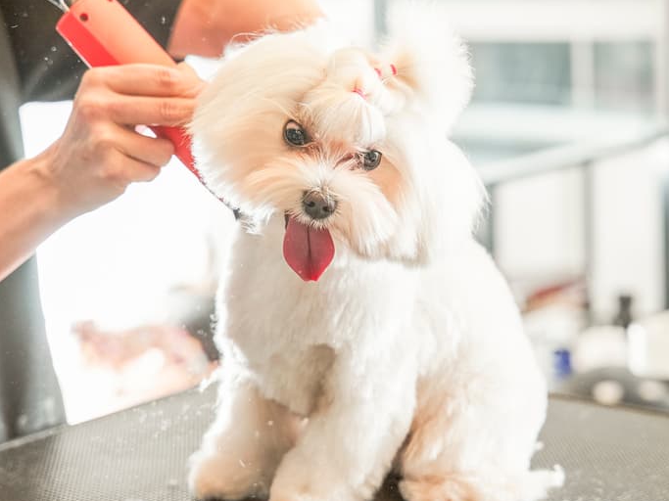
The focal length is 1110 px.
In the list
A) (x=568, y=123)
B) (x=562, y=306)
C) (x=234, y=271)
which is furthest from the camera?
(x=568, y=123)

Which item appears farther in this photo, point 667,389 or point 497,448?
point 667,389

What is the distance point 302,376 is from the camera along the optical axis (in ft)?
2.53

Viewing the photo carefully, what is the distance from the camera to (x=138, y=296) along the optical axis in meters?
0.85

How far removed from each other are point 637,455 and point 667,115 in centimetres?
219

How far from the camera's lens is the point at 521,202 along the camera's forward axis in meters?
3.29

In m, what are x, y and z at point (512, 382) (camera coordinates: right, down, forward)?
(0.13, 0.10, 0.83)

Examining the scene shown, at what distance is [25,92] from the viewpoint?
77cm

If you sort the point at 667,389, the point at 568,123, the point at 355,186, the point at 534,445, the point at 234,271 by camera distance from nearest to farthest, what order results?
1. the point at 355,186
2. the point at 234,271
3. the point at 534,445
4. the point at 667,389
5. the point at 568,123

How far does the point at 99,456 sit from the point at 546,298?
207 centimetres

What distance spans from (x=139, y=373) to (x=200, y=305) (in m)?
0.09

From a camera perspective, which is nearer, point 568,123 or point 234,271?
point 234,271

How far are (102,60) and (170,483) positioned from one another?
311mm

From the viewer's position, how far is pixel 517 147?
3.48 meters

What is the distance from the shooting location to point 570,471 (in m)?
0.86

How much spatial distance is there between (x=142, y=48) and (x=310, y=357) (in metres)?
0.24

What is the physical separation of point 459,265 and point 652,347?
25.3 inches

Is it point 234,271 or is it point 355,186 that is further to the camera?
point 234,271

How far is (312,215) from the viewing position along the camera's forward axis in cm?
62

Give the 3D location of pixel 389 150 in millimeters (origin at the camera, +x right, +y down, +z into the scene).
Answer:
(32, -58, 642)

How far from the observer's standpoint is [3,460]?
870 millimetres

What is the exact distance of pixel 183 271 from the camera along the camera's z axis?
85 cm

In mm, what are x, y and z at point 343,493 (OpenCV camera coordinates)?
(6, 168, 766)
